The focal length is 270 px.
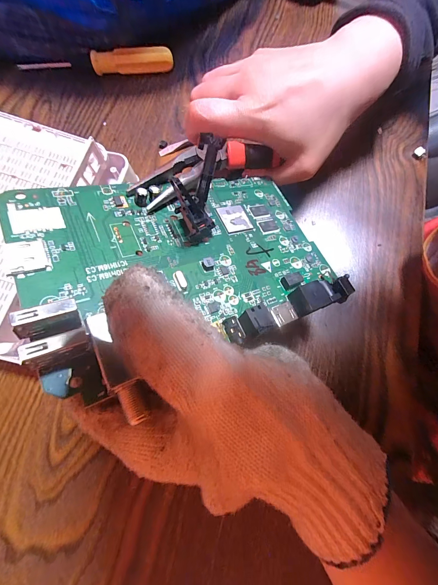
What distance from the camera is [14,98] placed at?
11.70 inches

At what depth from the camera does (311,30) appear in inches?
11.59

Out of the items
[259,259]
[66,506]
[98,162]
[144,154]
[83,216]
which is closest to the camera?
[83,216]

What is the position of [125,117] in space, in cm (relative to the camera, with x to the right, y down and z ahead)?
(-9.3, -18.0, 27.9)

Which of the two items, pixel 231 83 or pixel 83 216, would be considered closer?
pixel 83 216

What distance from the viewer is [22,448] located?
0.203m

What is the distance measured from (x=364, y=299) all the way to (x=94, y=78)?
0.352m

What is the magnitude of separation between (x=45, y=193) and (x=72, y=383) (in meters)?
0.092

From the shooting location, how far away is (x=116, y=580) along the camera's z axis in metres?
0.178

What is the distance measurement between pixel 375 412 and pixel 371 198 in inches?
7.17

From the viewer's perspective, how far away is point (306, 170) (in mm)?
187

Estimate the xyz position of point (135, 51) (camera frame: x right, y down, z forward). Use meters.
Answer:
(-0.082, -0.245, 0.274)

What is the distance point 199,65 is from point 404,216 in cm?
26.9

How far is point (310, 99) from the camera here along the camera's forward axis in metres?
0.163

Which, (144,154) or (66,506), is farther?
(144,154)

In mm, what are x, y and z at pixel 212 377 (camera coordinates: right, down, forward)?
(-1, 30, 95)

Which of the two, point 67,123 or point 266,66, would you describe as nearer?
point 266,66

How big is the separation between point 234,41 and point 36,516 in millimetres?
465

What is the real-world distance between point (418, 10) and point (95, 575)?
1.374ft

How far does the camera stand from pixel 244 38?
29.7 cm

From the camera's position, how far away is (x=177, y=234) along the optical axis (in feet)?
0.491

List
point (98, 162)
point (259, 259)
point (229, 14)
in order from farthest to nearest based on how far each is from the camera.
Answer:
point (229, 14), point (98, 162), point (259, 259)

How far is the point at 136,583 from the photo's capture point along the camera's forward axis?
0.180 metres
